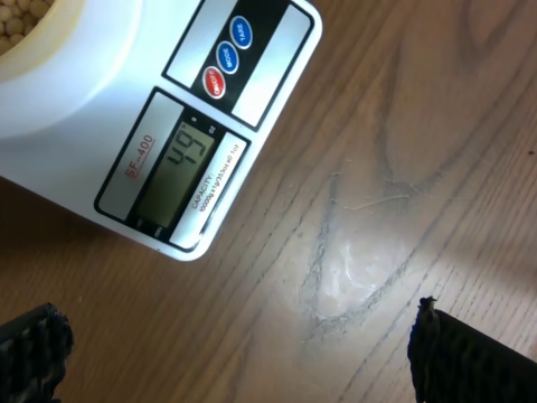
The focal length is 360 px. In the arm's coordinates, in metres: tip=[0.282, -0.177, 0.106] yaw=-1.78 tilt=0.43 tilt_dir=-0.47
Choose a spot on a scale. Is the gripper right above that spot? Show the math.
Scale: pixel (142, 162)
Where the gripper would land: (217, 251)
Gap right in the image ≈ -0.039 m
Gap up in the image ≈ 0.049 m
Image right, in the arm's axes = (cos(yaw), sin(yaw)) = (cos(-1.78), sin(-1.78)) = (-0.208, -0.978)
Image up, in the arm's axes = (-sin(yaw), cos(yaw)) = (0.978, -0.208)
Move = gap right · image right + gap up · image up = -0.039 · (-0.208, -0.978) + 0.049 · (0.978, -0.208) = (0.056, 0.028) m
Goal = tip + move = (0.282, -0.177) + (0.056, 0.028) = (0.338, -0.149) m
Distance to move = √(0.056² + 0.028²) = 0.063 m
Lined up (within 0.02 m)? 0.063 ≥ 0.02, so no
